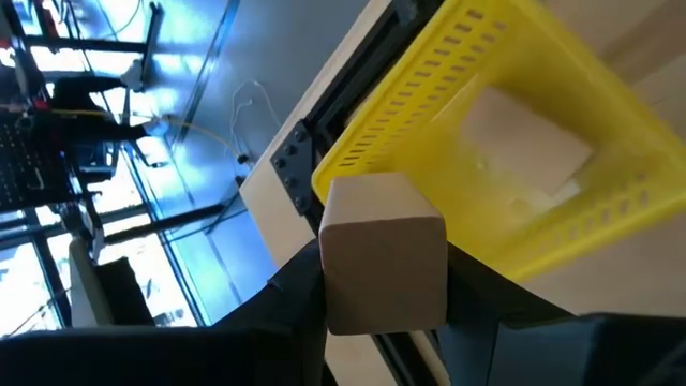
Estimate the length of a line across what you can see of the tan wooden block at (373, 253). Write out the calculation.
Real size ≈ 3.0 cm
Edges: (320, 257), (447, 249)
Size in pixels = √((447 - 320)² + (257 - 249)²) = 127 px
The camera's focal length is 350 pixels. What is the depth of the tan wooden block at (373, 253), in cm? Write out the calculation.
Distance = focal length × real size / size in pixels = 350 × 3.0 / 127 = 8.3 cm
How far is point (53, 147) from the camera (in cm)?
146.3
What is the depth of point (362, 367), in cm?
32.7
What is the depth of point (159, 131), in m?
2.75
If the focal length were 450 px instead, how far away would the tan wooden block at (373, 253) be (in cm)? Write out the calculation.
Distance = focal length × real size / size in pixels = 450 × 3.0 / 127 = 10.6 cm
